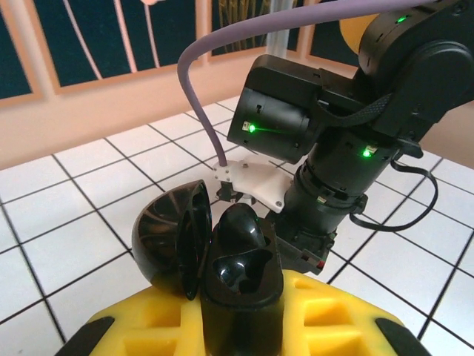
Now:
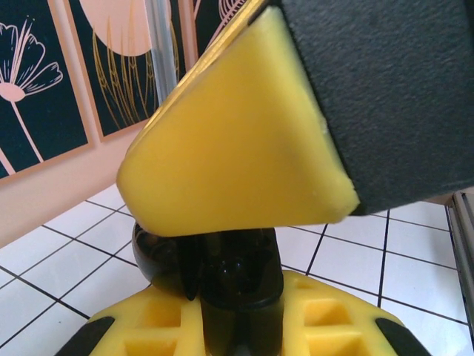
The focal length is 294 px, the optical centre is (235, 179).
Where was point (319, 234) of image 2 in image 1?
[402, 195]
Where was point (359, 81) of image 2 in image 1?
out of view
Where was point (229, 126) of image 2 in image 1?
out of view
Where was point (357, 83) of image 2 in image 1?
out of view
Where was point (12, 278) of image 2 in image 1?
[123, 157]
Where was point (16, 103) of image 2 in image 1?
[149, 6]
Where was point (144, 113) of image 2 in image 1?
[251, 41]
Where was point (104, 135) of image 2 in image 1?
[212, 55]
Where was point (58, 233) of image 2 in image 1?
[159, 133]
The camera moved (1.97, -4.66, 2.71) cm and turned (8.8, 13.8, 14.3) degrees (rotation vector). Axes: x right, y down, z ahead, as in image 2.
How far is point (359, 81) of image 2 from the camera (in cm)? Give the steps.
In image 1: out of view, so can't triangulate
Estimated depth ≈ 4.2 cm
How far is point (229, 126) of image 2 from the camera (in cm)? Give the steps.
In image 1: out of view, so can't triangulate
Estimated depth ≈ 4.4 cm
